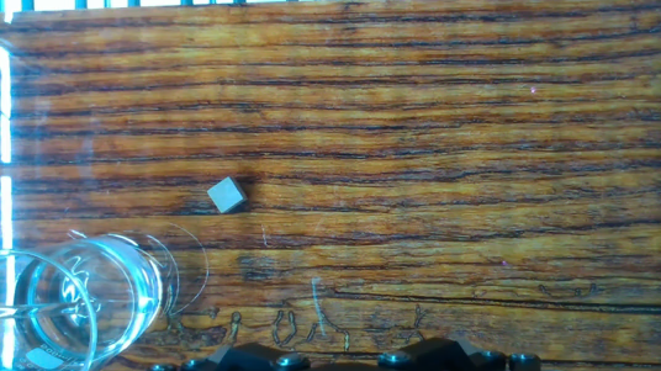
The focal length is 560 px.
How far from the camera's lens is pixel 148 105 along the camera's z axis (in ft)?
1.403

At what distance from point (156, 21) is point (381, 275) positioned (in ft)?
0.842

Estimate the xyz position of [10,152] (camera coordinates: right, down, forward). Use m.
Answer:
(-0.239, -0.025, 0.429)

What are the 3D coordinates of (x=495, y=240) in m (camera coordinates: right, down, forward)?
(0.125, 0.042, 0.419)

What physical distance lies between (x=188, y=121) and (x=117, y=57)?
0.233ft

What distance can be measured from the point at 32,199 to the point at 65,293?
0.251 feet

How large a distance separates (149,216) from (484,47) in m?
0.284

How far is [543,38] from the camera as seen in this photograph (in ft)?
1.382

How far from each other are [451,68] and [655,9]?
0.162m

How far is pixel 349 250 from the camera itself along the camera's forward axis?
42.2 centimetres

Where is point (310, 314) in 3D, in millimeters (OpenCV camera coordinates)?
(-15, 98, 422)

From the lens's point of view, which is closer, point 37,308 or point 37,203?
point 37,308

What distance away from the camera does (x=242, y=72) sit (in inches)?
16.80

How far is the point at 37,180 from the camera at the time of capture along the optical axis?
1.406ft

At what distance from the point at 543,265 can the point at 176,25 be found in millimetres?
332

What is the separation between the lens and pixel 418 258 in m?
0.421

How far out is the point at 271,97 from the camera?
42.6 centimetres

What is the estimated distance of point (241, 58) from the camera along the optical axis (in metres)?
0.427

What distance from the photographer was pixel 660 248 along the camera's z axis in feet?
1.356
